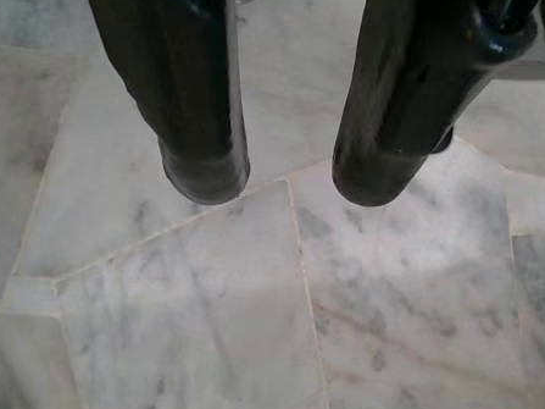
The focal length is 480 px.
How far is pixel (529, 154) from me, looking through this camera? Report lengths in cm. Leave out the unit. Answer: 68.9
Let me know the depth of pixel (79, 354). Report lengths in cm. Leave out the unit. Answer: 61.6
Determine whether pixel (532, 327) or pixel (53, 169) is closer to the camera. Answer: pixel (53, 169)
